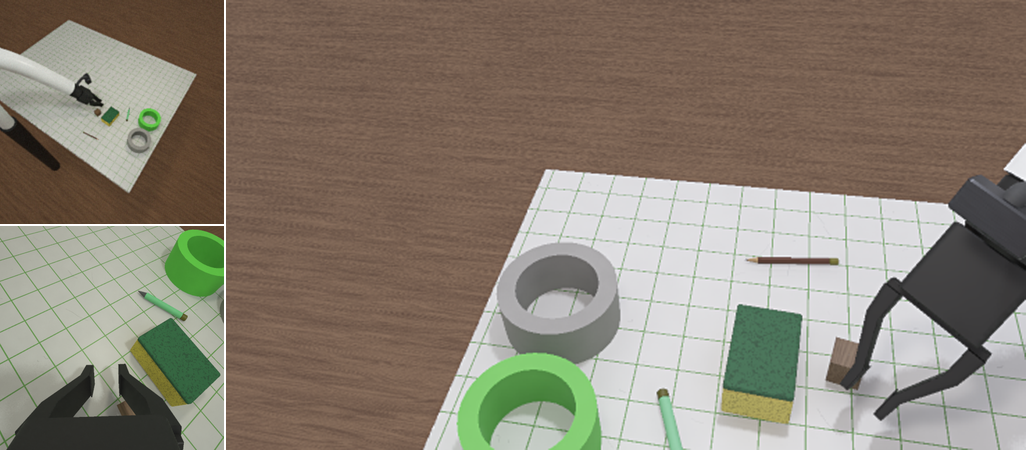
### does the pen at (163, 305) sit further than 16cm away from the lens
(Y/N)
Y

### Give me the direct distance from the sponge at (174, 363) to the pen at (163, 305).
About 10.8cm, straight-line.

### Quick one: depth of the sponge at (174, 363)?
Looks like 18.4cm.

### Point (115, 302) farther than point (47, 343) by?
Point (115, 302) sits 4.5cm further back.

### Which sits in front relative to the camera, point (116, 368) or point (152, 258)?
The nearer one is point (116, 368).

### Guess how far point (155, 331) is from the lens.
Somewhere near 19.8cm.

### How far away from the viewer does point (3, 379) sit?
18.8cm from the camera.

